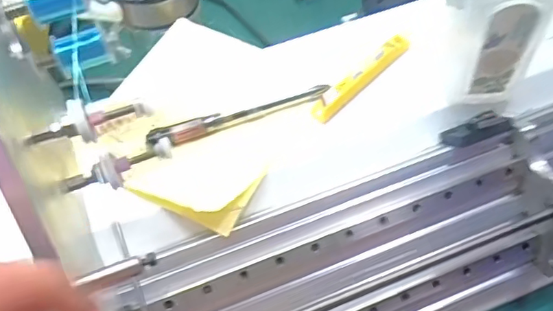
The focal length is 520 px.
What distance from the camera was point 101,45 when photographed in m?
0.338

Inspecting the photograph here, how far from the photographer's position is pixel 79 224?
307mm

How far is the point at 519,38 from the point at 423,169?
0.107 metres

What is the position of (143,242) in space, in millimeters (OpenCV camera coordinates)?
(-88, 58, 347)

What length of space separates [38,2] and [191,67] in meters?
0.126

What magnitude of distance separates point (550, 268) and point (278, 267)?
0.206m

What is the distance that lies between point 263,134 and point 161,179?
0.077m

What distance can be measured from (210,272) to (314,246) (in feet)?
0.231

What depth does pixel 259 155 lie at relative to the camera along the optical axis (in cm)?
37.1

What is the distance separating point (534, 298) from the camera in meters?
0.409

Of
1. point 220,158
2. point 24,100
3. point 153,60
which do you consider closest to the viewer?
point 24,100

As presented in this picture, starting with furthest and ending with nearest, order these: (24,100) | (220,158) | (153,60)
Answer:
(153,60) → (220,158) → (24,100)

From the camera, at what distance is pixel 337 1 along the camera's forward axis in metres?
0.680

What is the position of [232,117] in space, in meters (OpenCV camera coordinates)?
(-0.031, -0.026, 0.376)

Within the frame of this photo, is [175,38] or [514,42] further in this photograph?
[175,38]

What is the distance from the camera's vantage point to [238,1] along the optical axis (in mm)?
720

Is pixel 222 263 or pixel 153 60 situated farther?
pixel 153 60

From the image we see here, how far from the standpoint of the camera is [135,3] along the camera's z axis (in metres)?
0.445

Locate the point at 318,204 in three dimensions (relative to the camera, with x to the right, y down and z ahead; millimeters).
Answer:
(30, 36, 374)

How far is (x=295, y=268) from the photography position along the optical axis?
339 millimetres

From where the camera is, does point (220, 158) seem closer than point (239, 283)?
No

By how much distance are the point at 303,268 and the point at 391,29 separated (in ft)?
0.655

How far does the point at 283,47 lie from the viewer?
1.380ft
